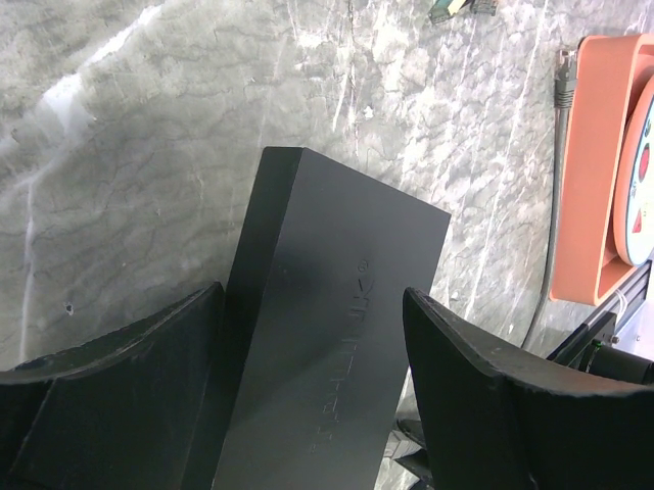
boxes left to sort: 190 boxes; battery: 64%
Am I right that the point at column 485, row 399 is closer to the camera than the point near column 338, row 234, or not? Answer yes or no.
Yes
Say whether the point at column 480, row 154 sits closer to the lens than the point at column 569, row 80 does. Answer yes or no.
Yes
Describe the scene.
A dark, flat rectangular box sits between two black gripper fingers on a grey, marbled surface with pale streaks. On the right are an orange-pink holder with a round piece inside and a grey cable running alongside it. Part of a small green and yellow item shows at the top edge.
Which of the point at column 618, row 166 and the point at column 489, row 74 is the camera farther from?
The point at column 618, row 166
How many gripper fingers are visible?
Two
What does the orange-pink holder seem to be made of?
Plastic
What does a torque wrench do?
It tightens a bolt or nut to a set torque.
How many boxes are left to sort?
190 boxes
